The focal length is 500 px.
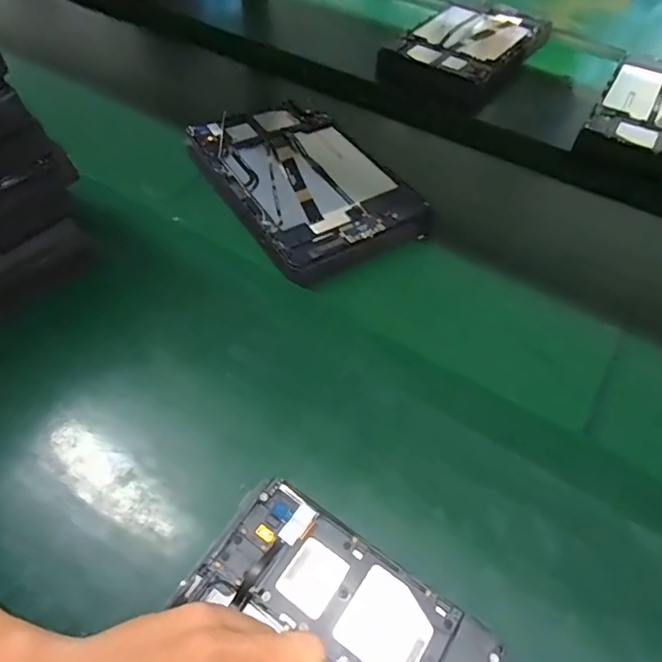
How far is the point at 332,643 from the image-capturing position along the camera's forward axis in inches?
9.97

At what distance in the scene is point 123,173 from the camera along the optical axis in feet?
1.434

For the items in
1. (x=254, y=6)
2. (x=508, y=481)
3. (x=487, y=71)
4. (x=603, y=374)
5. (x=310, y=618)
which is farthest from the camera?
(x=254, y=6)

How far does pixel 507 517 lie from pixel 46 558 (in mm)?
285

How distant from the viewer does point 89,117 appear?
0.407m

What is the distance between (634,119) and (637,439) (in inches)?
15.75

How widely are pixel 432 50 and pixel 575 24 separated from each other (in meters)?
0.487

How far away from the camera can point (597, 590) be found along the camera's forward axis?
0.970 feet

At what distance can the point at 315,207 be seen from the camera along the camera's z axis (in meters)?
0.465

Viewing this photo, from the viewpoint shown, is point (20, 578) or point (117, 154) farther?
point (117, 154)

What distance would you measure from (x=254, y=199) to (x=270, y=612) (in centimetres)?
34.5

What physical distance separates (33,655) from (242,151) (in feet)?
1.466

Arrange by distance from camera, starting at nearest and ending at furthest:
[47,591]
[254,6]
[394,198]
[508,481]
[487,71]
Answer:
[47,591]
[508,481]
[394,198]
[487,71]
[254,6]

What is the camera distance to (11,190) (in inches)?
14.14

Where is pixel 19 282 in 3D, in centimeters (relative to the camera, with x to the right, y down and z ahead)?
(-24.9, -3.9, 39.6)

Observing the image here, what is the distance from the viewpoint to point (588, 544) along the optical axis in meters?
0.311

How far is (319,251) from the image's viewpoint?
427 millimetres

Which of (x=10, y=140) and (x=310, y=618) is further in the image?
(x=10, y=140)

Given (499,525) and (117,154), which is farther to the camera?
(117,154)

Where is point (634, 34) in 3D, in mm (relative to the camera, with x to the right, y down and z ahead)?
(565, -551, 926)

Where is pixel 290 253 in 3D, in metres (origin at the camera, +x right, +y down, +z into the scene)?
(-0.035, -0.066, 0.425)

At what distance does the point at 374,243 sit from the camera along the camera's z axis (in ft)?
1.485

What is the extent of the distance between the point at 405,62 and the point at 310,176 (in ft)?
0.995
